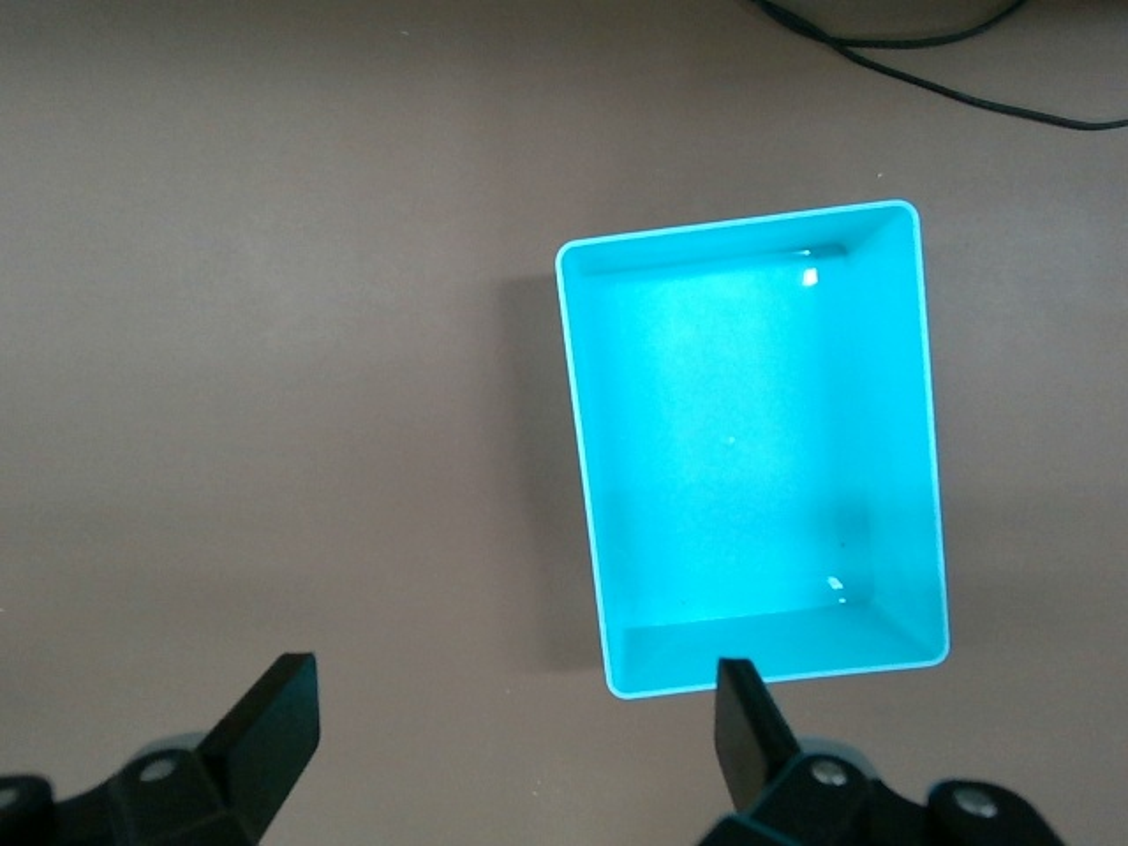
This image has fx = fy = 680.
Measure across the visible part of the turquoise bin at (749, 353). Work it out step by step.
True size ~ 31.8 cm
Opposite edges: (735, 221), (785, 678)
Size in the image = sqrt((785 - 735)**2 + (678 - 221)**2) = 460 px
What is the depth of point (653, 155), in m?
0.541
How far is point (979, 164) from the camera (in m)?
0.534
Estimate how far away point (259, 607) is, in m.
0.589
